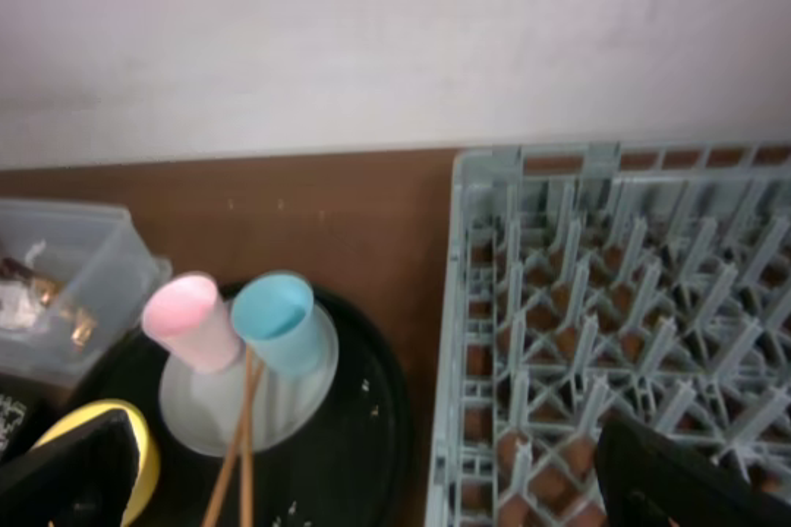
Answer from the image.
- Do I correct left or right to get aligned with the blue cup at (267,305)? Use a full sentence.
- Relative to the gripper, the blue cup at (267,305) is on the left.
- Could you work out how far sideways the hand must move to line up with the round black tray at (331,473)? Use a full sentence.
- The off-center distance of the round black tray at (331,473) from the gripper centerline is 2.5 centimeters left.
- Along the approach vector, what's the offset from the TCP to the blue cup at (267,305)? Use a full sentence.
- In the gripper's forward direction, the gap from the tips to the blue cup at (267,305) measures 33.6 centimeters.
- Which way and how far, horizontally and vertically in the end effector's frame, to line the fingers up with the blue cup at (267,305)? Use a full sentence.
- The alignment correction needed for the blue cup at (267,305) in the tool frame is 9.3 centimeters left and 16.2 centimeters down.
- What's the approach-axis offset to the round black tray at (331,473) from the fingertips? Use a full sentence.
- For the fingertips to be even with the round black tray at (331,473), the arm must advance 22.6 centimeters.
